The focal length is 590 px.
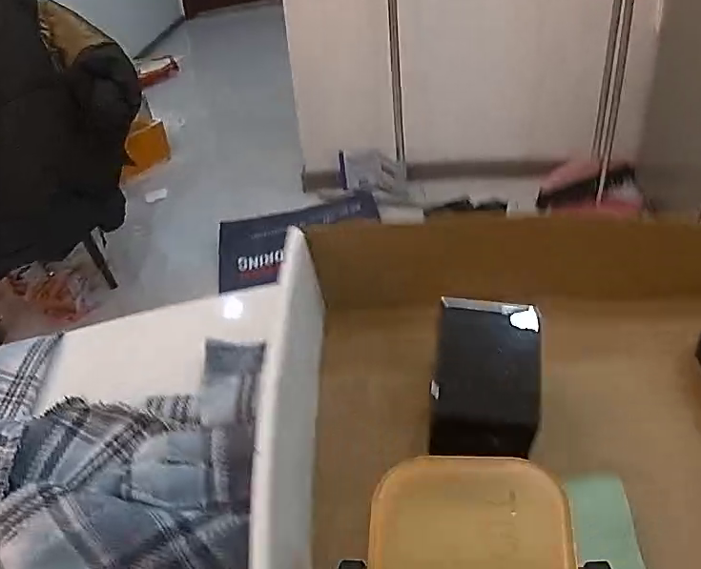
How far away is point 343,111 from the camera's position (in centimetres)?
154.5

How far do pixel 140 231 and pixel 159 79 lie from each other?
57.79 inches

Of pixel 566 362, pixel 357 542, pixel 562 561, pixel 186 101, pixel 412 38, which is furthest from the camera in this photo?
pixel 186 101

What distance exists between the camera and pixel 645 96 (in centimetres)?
138.8

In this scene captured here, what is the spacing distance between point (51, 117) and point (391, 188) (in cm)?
90.9

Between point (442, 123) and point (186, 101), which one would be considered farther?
point (186, 101)

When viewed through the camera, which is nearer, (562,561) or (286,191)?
(562,561)

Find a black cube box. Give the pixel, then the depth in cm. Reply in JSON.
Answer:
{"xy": [487, 378], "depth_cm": 15.5}

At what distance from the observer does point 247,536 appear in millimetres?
161

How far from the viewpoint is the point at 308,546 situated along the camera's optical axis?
0.147m

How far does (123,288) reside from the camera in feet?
4.938

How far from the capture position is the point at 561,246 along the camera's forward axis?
0.194 metres

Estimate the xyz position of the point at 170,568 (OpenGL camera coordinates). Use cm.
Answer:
(-5.5, -7.7, -14.9)

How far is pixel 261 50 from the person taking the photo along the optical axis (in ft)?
9.381

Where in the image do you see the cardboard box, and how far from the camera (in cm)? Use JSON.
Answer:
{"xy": [295, 393], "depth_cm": 16.3}

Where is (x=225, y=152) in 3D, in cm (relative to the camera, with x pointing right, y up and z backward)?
(-44.2, 46.8, -198.9)

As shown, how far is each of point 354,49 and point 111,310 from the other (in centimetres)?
88.4

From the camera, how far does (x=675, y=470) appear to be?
156 mm

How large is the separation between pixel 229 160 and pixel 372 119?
1.972 ft
